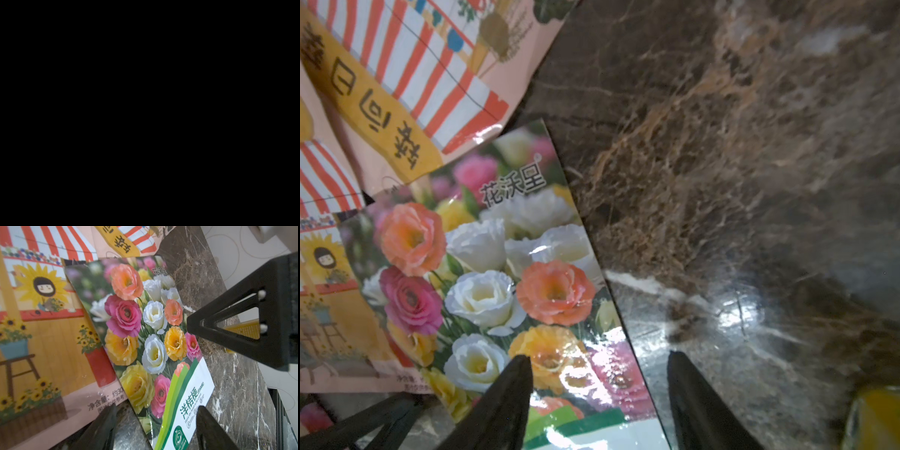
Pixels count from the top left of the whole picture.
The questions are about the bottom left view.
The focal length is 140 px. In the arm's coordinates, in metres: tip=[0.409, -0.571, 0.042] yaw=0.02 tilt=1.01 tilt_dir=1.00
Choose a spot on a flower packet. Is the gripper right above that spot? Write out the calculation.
Flower packet: at (151, 342)
Going straight down, the gripper lands at: (136, 409)
Offset right in the picture ≈ 0.011 m
Offset up in the picture ≈ 0.051 m
Picture right, in the arm's axes = (cos(yaw), sin(yaw)) = (cos(0.02), sin(0.02)) = (1.000, 0.020)
Picture up, in the arm's axes = (-sin(yaw), cos(yaw)) = (-0.020, 1.000)
Move = offset right · picture right + offset up · picture up = 0.011 · (1.000, 0.020) + 0.051 · (-0.020, 1.000) = (0.010, 0.051) m
New position = tip + move = (0.409, -0.571) + (0.010, 0.051) = (0.419, -0.520) m
Distance to move = √(0.010² + 0.051²) = 0.052 m
Lined up (within 0.02 m)? 0.052 ≥ 0.02, so no
